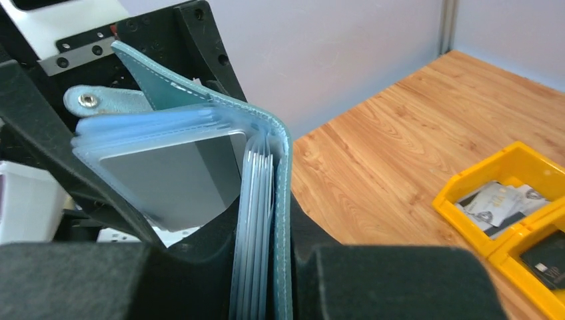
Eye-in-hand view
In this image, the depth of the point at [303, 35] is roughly 66 centimetres.
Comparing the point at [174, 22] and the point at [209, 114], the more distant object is the point at [174, 22].
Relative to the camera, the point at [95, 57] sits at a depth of 17 centimetres.
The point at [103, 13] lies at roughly 18 centimetres from the camera.
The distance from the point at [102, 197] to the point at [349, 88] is 74 centimetres.
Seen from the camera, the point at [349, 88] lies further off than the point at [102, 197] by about 65 centimetres.
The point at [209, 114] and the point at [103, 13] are 14 centimetres apart.
